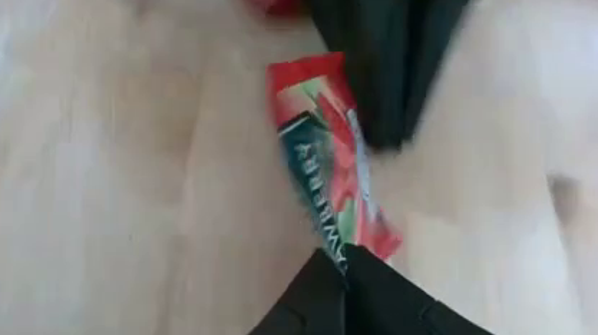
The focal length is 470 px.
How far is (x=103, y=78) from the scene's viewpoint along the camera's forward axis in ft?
0.46

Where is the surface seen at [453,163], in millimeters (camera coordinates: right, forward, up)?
(57, 173, 1)

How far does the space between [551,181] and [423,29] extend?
0.10 metres

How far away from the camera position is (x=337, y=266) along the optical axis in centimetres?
9.3

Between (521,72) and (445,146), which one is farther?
(521,72)

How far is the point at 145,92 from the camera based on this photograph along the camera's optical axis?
0.14m

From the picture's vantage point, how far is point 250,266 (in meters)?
0.13

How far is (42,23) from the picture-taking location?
141 mm

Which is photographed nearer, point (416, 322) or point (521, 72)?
point (416, 322)

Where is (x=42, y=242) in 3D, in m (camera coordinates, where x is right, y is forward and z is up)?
(-0.064, 0.113, -0.019)

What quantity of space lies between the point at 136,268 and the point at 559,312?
0.14 meters

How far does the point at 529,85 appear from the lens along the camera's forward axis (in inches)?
8.35

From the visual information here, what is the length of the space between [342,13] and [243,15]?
0.138ft

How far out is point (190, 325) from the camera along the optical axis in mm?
116

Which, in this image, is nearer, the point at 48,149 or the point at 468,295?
the point at 48,149

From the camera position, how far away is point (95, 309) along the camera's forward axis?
0.362 ft

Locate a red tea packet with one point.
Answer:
(324, 179)
